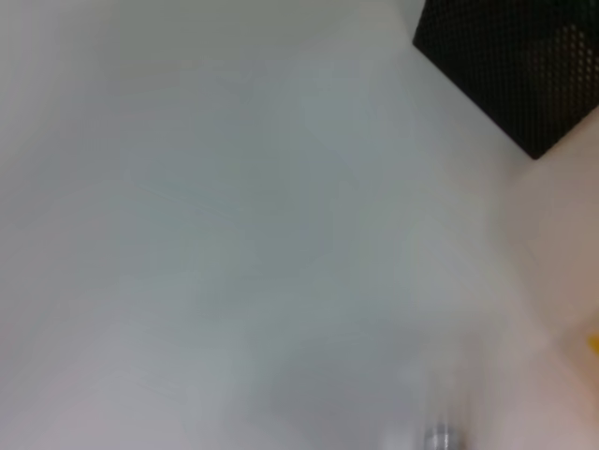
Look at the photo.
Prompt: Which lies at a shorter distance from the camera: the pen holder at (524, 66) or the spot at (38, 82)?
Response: pen holder at (524, 66)

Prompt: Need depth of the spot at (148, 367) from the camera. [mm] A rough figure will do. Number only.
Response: 208

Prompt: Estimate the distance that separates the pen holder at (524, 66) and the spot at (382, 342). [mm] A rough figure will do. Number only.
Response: 109

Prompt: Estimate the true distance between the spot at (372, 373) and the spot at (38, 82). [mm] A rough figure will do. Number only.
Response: 178

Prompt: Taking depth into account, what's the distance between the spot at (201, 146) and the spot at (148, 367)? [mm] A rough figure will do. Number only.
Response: 88

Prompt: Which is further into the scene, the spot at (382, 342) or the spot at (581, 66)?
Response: spot at (382, 342)

